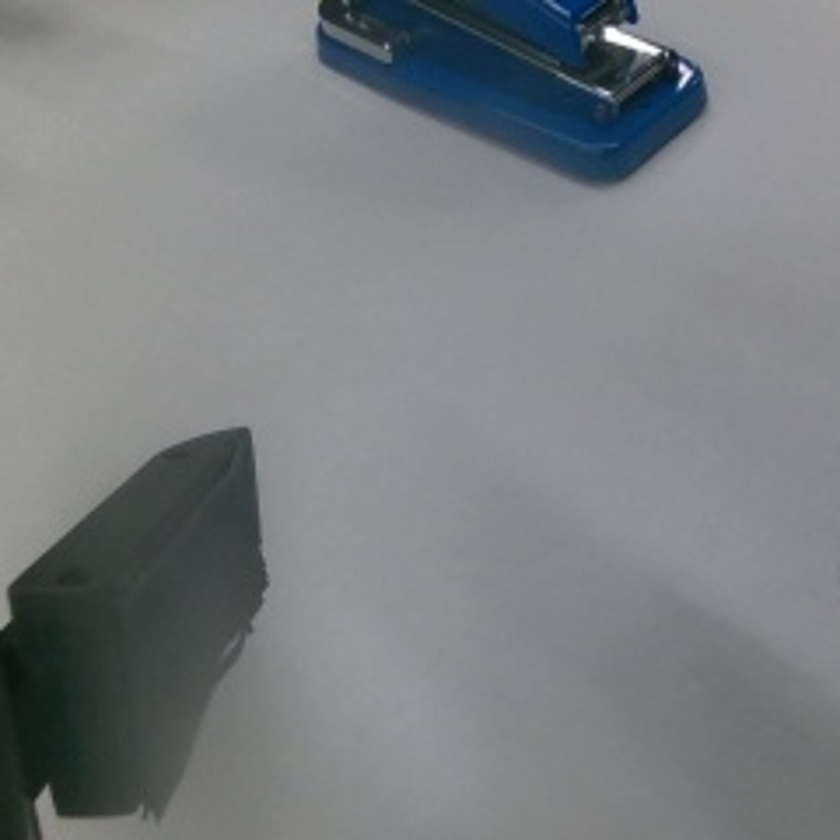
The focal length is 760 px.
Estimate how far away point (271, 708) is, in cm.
14.1
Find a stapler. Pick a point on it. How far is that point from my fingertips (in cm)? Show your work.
Where the fingertips would meet: pixel (542, 463), depth ≈ 11.2 cm
Stapler: pixel (530, 71), depth ≈ 21.0 cm
Ahead = object depth - fingertip depth = 21.0 - 11.2 = 9.8 cm
Right of the fingertips ≈ 0.5 cm
Down from the fingertips ≈ -10.3 cm
Straight-line distance = √(ahead² + right² + down²) = √(9.8² + 0.5² + (-10.3)²) = 14.2 cm
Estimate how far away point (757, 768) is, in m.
0.123
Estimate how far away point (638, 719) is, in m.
0.130
